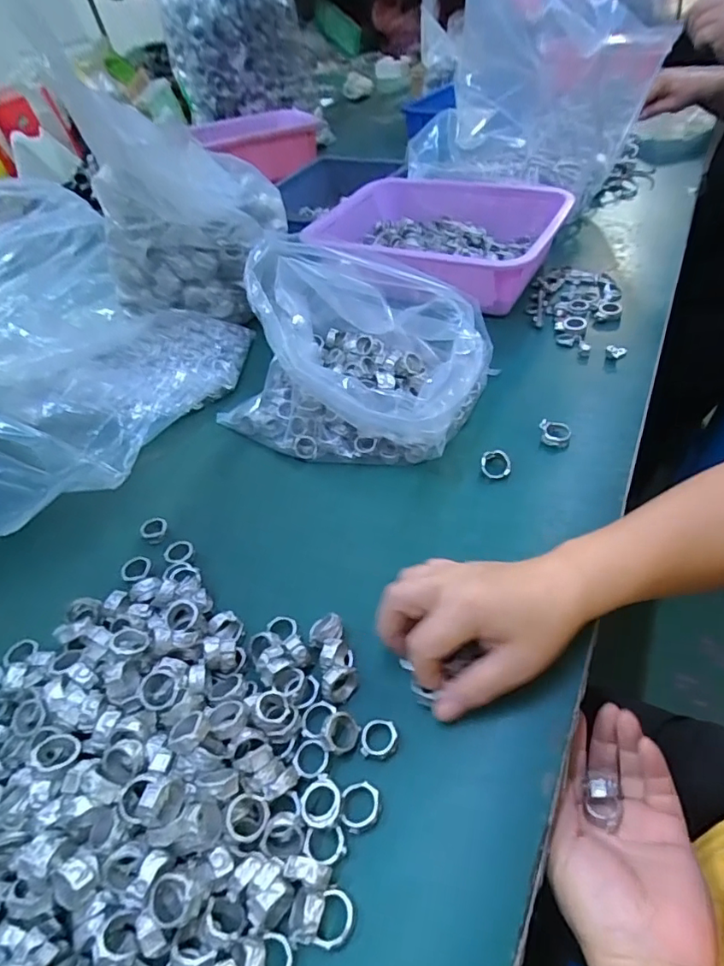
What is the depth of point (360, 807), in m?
0.283
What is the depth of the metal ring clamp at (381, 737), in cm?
31.0
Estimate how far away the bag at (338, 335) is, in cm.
48.5
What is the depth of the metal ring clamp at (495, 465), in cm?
45.5
